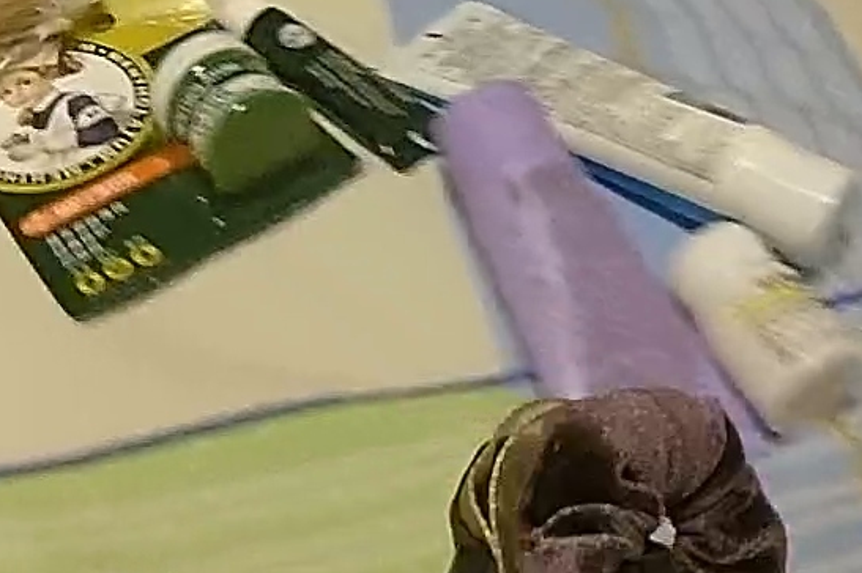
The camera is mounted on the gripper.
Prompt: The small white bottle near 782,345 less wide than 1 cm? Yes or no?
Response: No

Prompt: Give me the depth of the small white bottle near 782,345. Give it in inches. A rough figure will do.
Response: Around 10 in

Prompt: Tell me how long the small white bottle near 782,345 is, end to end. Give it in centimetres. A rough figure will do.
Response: Around 5 cm

